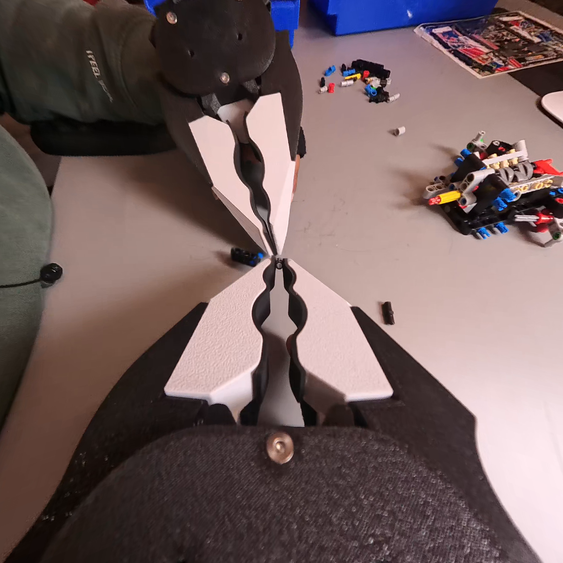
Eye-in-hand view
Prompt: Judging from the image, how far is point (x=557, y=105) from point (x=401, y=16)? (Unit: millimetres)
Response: 268

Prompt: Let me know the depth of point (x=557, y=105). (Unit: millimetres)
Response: 267

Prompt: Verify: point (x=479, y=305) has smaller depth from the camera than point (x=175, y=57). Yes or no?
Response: no

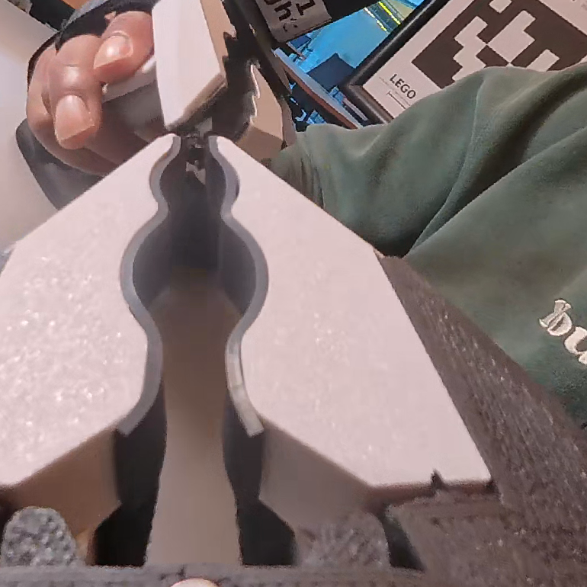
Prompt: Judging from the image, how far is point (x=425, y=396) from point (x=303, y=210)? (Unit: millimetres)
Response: 40

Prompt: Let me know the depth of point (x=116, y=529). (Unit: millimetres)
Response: 217

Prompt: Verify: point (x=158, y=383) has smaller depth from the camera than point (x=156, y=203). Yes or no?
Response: yes

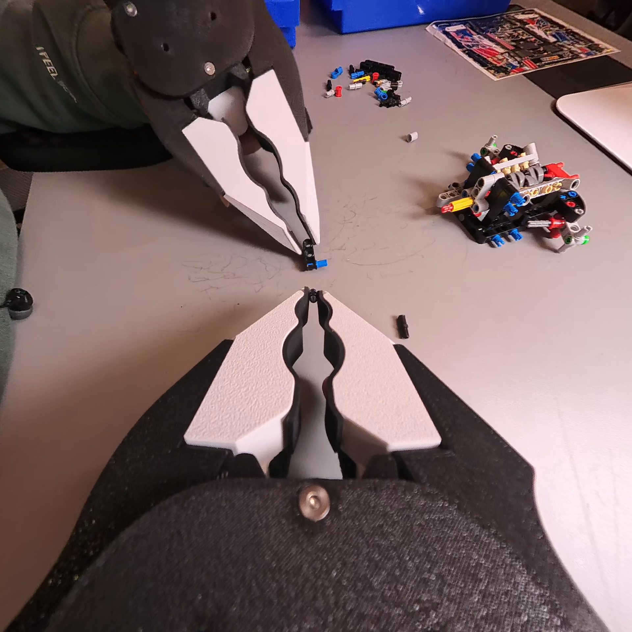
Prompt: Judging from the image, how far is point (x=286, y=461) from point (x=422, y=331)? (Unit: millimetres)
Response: 116

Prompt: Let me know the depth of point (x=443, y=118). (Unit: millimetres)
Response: 289

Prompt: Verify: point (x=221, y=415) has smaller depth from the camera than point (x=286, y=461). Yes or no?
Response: yes

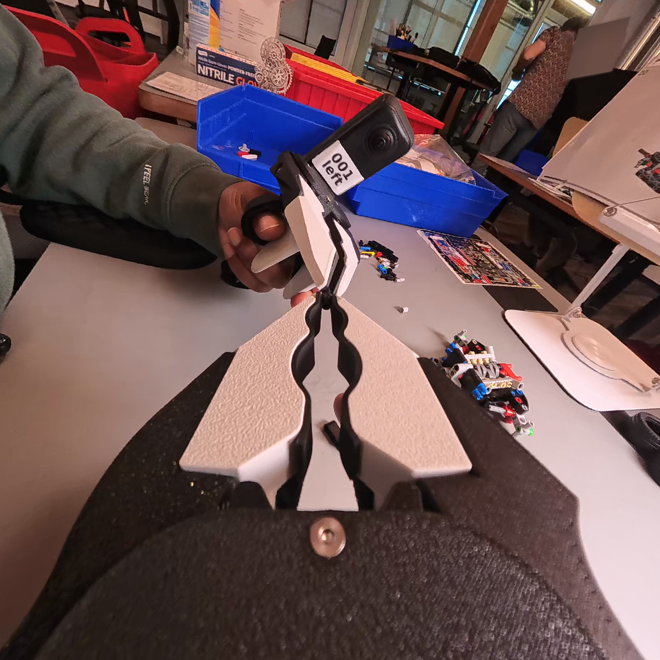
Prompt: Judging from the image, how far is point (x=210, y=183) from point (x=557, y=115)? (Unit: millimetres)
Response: 2721

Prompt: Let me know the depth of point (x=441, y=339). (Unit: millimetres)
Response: 358

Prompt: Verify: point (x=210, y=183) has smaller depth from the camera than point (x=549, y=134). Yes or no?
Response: yes

